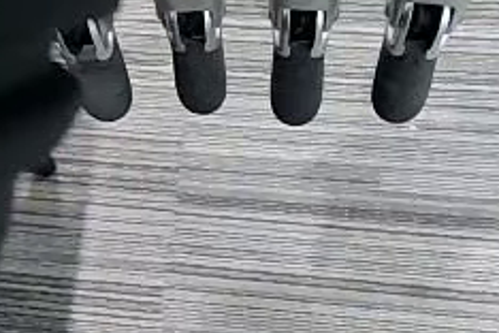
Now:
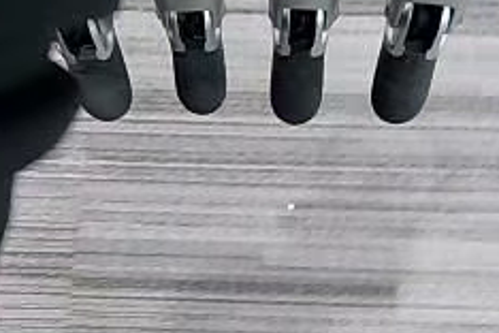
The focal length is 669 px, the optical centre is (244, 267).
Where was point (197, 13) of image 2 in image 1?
on the gripper
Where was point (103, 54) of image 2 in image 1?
on the gripper
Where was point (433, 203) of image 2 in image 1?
out of view
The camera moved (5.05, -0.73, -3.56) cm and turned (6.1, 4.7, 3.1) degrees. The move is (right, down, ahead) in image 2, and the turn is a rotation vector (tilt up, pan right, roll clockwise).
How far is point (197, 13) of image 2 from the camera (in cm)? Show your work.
Same point in image 1: it moves with the camera, so can't triangulate
Depth by eye ≈ 16.4 cm
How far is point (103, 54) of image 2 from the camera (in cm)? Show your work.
Same point in image 1: it moves with the camera, so can't triangulate
Depth by eye ≈ 16.8 cm
